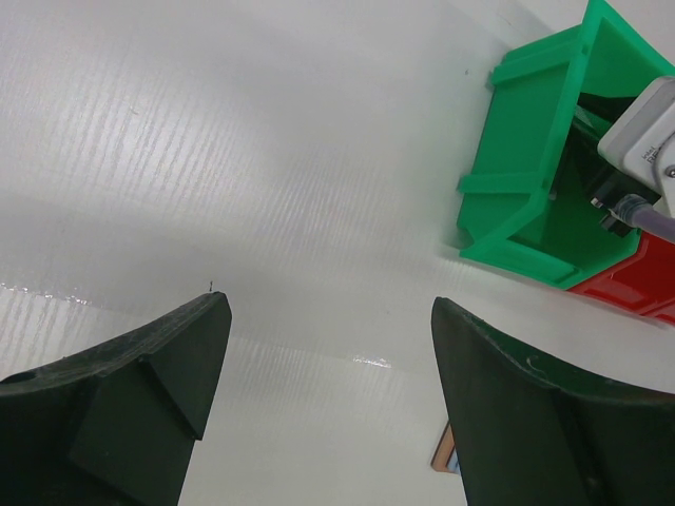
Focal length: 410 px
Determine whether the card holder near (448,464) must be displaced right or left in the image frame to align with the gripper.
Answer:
left
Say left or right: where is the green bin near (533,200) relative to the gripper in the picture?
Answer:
right
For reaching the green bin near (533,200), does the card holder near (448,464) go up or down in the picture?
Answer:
up
